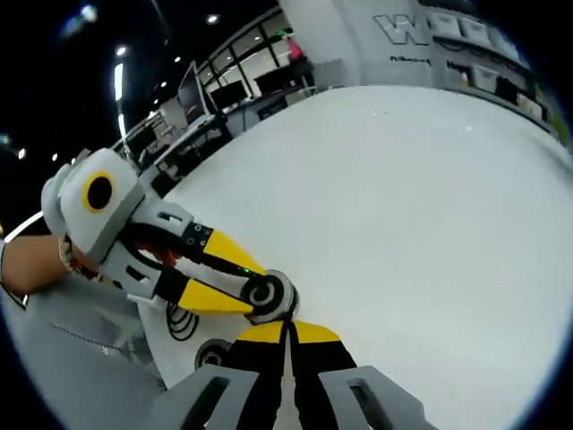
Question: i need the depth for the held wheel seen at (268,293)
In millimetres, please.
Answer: 122 millimetres

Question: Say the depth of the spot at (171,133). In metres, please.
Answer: 3.198 metres

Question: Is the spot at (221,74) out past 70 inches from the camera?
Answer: yes

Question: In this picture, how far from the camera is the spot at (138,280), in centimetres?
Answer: 10.1 centimetres

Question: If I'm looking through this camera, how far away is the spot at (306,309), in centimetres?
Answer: 12.5 centimetres

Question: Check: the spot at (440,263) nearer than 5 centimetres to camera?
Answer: no

